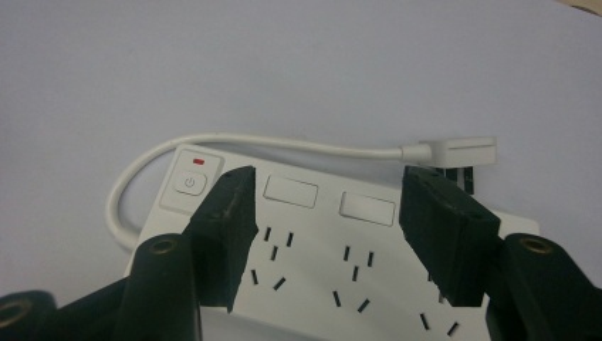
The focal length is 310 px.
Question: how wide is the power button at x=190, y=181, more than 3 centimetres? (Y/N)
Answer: N

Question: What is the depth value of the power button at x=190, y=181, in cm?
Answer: 18.0 centimetres

